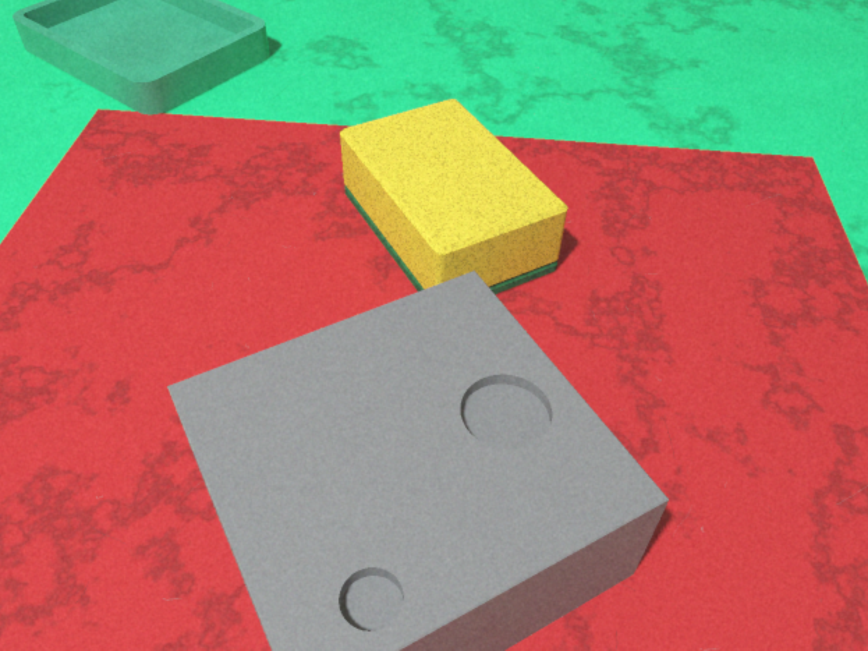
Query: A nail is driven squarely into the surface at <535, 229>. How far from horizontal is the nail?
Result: 1 degree
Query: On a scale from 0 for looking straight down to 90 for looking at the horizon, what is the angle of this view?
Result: 43 degrees
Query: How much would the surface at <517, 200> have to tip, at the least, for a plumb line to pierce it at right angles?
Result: 0 degrees
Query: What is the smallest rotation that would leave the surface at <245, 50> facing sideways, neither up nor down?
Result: 0 degrees
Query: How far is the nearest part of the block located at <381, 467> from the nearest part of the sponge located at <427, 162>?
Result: 2.5 cm
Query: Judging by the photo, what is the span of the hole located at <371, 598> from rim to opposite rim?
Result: 1.7 cm
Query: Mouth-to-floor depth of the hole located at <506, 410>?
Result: 0.5 cm
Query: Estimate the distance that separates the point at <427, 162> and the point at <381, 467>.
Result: 17.1 cm
